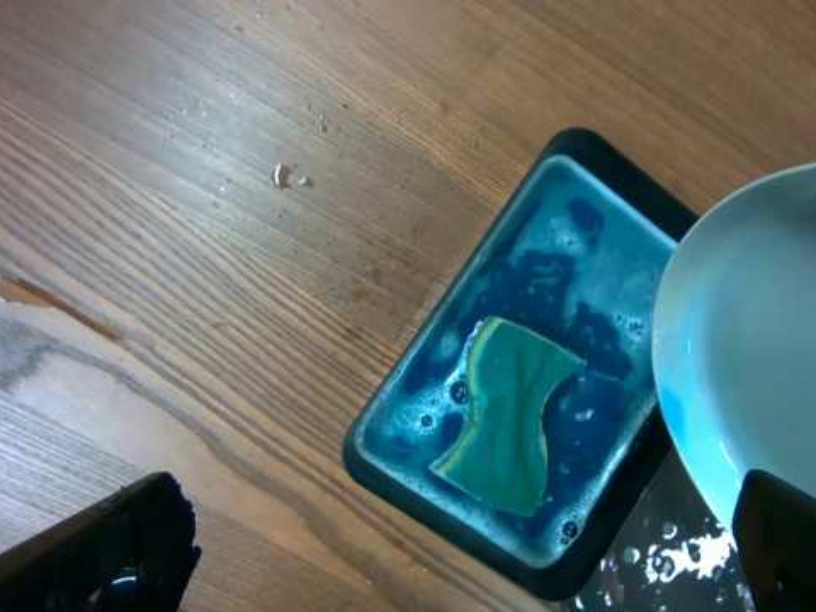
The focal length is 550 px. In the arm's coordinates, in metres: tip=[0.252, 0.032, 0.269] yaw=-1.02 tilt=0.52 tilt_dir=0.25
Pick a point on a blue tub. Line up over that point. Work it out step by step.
Blue tub: pixel (427, 366)
Where the gripper would land: (388, 371)
Offset right in the picture ≈ 0.026 m
Offset up in the picture ≈ 0.004 m
Picture right, in the arm's axes = (cos(yaw), sin(yaw)) = (cos(-1.02), sin(-1.02)) = (0.523, -0.852)
Picture up, in the arm's axes = (-sin(yaw), cos(yaw)) = (0.852, 0.523)
Move = offset right × picture right + offset up × picture up = 0.026 × (0.523, -0.852) + 0.004 × (0.852, 0.523) = (0.017, -0.020) m
Target = tip + move = (0.252, 0.032) + (0.017, -0.020) = (0.269, 0.012) m
Length of the move = √(0.017² + (-0.020)²) = 0.026 m
Lined up before the move (within 0.02 m)? 0.026 ≥ 0.02, so no
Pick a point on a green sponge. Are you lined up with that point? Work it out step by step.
Green sponge: pixel (509, 417)
Where the gripper would land: (388, 371)
Offset right in the picture ≈ 0.081 m
Offset up in the picture ≈ -0.030 m
Picture right, in the arm's axes = (cos(yaw), sin(yaw)) = (cos(-1.02), sin(-1.02)) = (0.523, -0.852)
Picture up, in the arm's axes = (-sin(yaw), cos(yaw)) = (0.852, 0.523)
Move = offset right × picture right + offset up × picture up = 0.081 × (0.523, -0.852) + (-0.030) × (0.852, 0.523) = (0.017, -0.085) m
Target = tip + move = (0.252, 0.032) + (0.017, -0.085) = (0.269, -0.053) m
Length of the move = √(0.017² + (-0.085)²) = 0.087 m
Lined up (within 0.02 m)? 0.087 ≥ 0.02, so no
